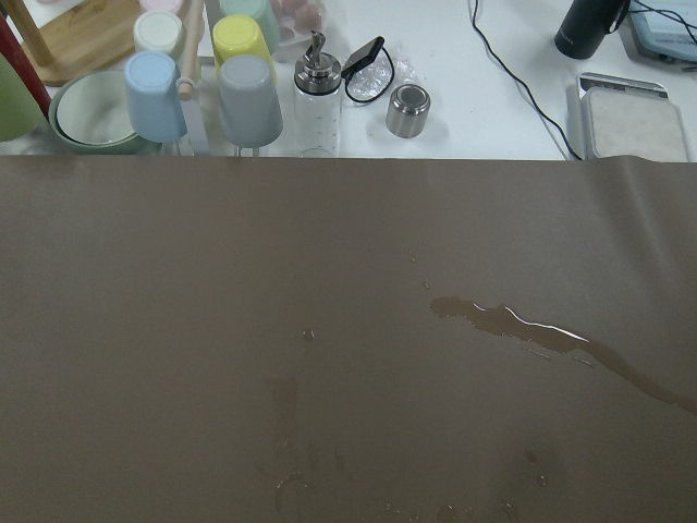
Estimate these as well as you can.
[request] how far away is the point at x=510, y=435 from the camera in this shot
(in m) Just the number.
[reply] 0.450
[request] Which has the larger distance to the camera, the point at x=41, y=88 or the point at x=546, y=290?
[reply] point at x=41, y=88
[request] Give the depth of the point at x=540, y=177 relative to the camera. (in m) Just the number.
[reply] 0.582
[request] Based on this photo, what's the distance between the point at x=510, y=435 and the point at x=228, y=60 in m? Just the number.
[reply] 0.470
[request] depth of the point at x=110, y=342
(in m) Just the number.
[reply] 0.458
